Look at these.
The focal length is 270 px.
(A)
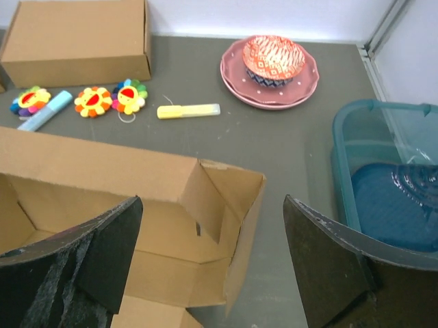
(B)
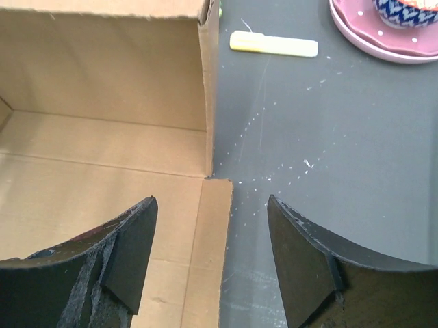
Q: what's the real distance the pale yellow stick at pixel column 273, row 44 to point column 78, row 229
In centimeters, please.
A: 32.8
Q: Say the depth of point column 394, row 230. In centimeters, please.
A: 28.1
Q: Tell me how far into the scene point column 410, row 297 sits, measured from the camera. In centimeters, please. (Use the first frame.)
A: 5.4
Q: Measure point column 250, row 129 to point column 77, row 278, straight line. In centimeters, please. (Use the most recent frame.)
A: 28.0
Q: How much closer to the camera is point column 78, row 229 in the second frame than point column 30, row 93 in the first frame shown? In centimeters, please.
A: 21.8
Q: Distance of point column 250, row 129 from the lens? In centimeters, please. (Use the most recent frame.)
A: 32.4
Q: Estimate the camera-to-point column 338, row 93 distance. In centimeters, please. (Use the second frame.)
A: 34.4
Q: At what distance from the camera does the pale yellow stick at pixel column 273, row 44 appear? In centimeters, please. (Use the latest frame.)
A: 35.6
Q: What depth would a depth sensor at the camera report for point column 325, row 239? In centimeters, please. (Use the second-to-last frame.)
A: 9.4
